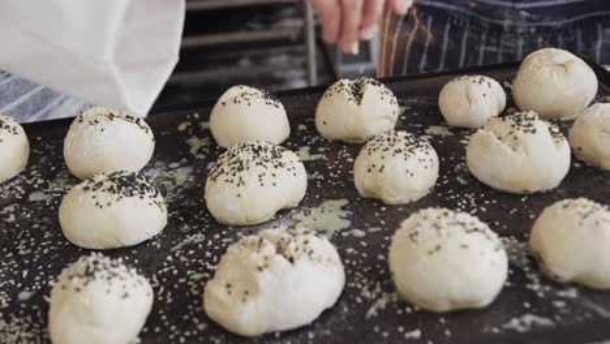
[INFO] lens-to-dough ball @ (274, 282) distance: 708 millimeters
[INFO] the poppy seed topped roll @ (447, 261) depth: 707 millimeters
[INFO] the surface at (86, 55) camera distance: 748 millimeters
